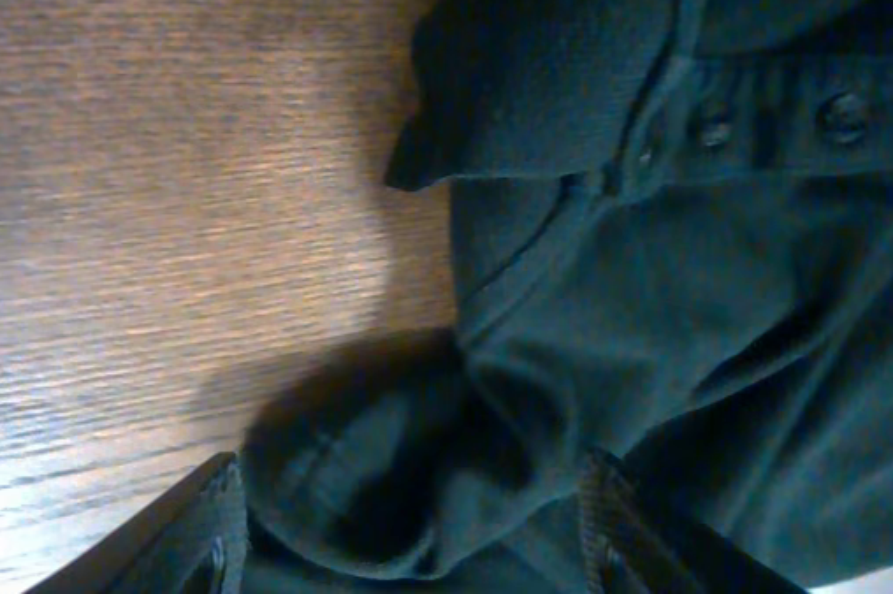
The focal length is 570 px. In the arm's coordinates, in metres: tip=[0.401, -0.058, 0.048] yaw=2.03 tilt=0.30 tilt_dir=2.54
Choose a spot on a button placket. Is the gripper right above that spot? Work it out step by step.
Button placket: pixel (767, 120)
Spot straight below the gripper: (354, 338)
Error right in the image ≈ 0.098 m
Error up in the image ≈ 0.056 m
Image right, in the arm's axes = (cos(yaw), sin(yaw)) = (cos(2.03), sin(2.03)) = (-0.443, 0.896)
Image up, in the arm's axes = (-sin(yaw), cos(yaw)) = (-0.896, -0.443)
Move = error right × image right + error up × image up = 0.098 × (-0.443, 0.896) + 0.056 × (-0.896, -0.443) = (-0.094, 0.063) m
Goal = tip + move = (0.401, -0.058) + (-0.094, 0.063) = (0.307, 0.005) m
Length of the move = √((-0.094)² + 0.063²) = 0.113 m
Lined up (within 0.02 m)? 0.113 ≥ 0.02, so no
